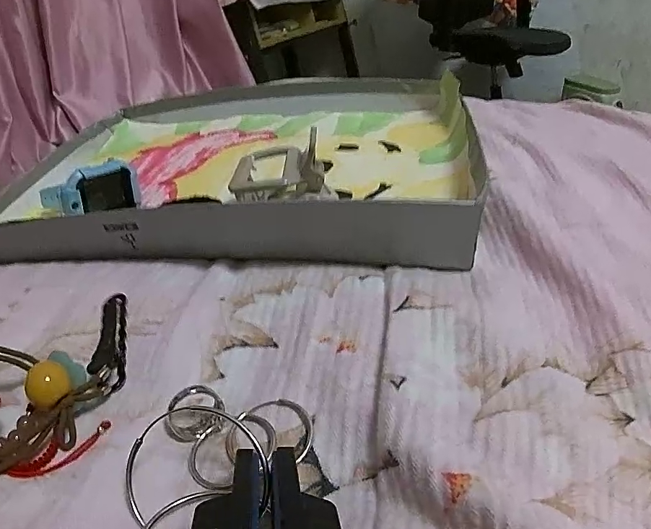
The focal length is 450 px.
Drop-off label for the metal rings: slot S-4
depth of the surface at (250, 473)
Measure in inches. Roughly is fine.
4
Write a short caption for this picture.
Gripper reaching for metal rings on a bed
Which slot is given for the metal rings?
The metal rings should go in slot S-4.
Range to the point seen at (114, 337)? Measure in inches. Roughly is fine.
7
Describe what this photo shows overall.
A shallow grey box with a colourful lining sits on a pale pink patterned bedspread, holding a blue watch and a grey object with a square frame. In front of it are several metal rings by the dark gripper tips, and a bundle of cords and beads lies to the left. A pink curtain, a small wooden table and a dark chair can be seen in the background.
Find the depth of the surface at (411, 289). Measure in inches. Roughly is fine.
7
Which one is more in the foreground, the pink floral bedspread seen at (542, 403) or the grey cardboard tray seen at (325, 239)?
pink floral bedspread
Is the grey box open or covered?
The grey box is open at the top.
